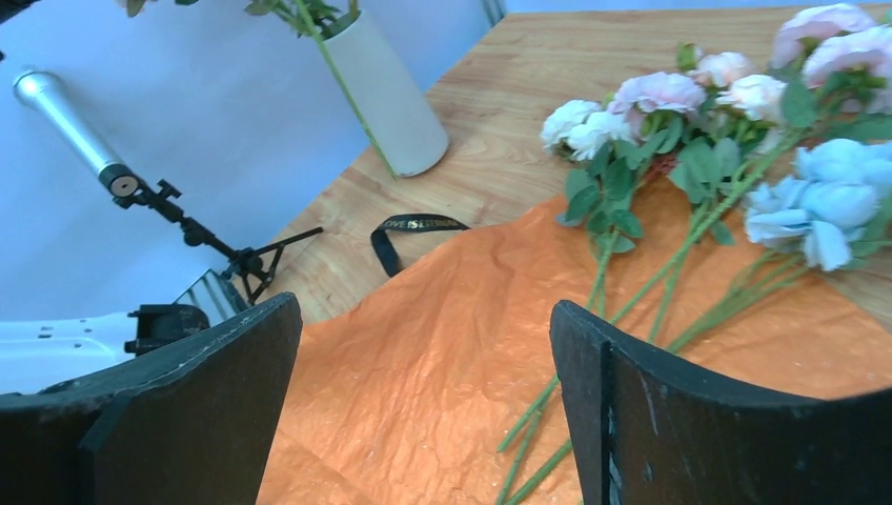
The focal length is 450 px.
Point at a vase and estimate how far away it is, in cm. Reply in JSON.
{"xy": [410, 134], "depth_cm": 61.4}
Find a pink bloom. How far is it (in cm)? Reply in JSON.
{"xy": [818, 23], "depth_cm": 41.1}
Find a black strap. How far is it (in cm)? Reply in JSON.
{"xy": [413, 223], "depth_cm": 57.8}
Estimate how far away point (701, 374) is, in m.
0.08
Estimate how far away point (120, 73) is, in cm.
58.7
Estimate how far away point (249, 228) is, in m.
0.76
